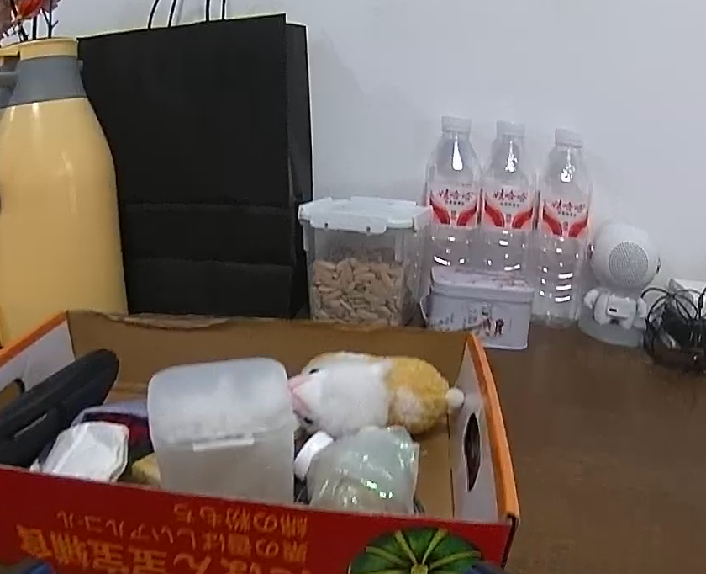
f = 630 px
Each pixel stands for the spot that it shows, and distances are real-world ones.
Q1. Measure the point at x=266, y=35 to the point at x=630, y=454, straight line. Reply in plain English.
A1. Best guess: 0.495 meters.

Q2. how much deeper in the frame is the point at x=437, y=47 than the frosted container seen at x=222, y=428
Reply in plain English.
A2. 0.419 meters.

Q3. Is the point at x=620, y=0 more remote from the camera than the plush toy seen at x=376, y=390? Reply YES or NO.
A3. YES.

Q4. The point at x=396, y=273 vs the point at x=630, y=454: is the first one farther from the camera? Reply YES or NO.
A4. YES.

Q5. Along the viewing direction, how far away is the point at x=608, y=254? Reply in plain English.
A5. It's about 0.653 meters away.

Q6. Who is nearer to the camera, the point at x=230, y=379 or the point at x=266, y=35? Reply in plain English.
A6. Looks like the point at x=230, y=379.

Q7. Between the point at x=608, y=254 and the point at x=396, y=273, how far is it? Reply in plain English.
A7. I get 0.246 meters.

